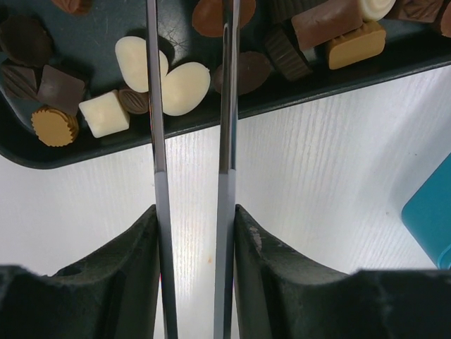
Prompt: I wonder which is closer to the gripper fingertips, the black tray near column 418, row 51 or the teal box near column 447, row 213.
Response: The black tray.

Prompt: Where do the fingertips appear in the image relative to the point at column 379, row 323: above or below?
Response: Above.

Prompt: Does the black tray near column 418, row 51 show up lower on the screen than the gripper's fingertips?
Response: No.

